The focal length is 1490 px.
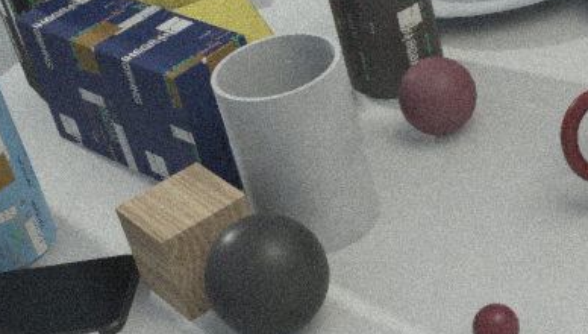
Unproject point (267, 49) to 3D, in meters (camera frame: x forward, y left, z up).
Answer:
(0.900, 0.016, 0.071)

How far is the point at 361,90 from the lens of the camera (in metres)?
1.03

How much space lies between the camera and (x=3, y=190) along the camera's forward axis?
36.50 inches

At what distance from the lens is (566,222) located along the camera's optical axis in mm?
857

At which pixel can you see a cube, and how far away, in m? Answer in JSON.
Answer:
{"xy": [181, 233], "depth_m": 0.844}

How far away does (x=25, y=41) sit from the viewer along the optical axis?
1.05 meters

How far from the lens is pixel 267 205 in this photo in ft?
2.89

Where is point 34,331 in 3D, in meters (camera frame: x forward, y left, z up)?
(0.885, 0.151, -0.096)

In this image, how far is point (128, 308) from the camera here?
34.94 inches

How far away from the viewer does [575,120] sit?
0.82 metres

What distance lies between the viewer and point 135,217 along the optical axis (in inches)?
34.18
